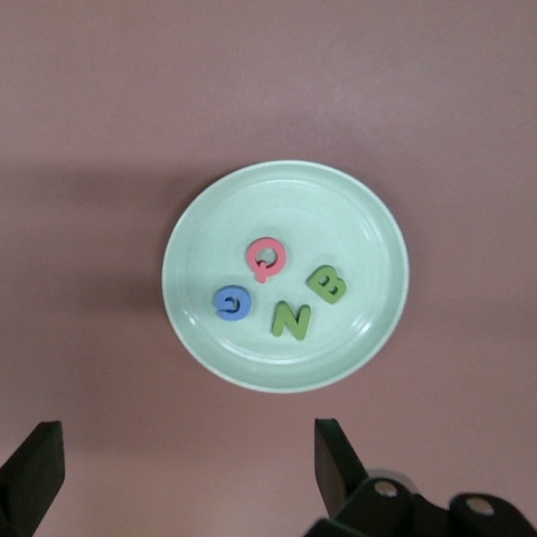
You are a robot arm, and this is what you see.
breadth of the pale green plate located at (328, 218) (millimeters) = 196
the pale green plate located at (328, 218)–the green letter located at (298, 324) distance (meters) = 0.094
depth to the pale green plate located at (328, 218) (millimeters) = 353
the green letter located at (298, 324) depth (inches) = 14.8
